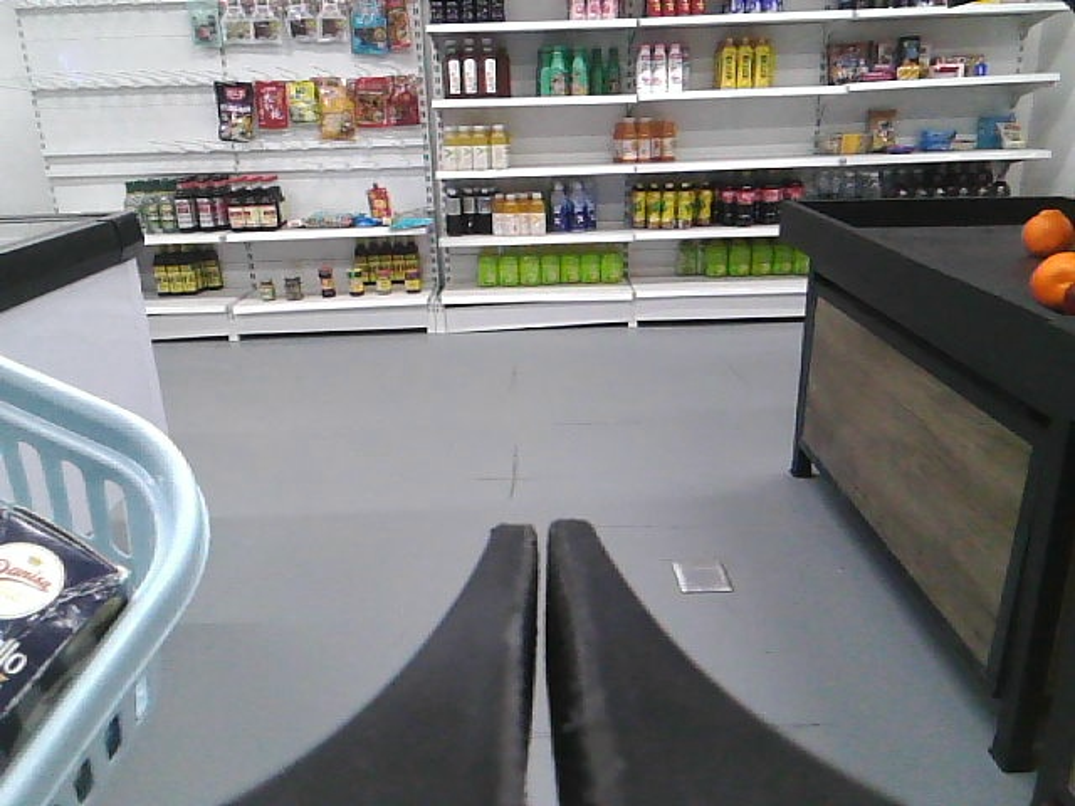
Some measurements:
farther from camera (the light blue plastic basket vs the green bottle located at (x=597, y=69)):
The green bottle
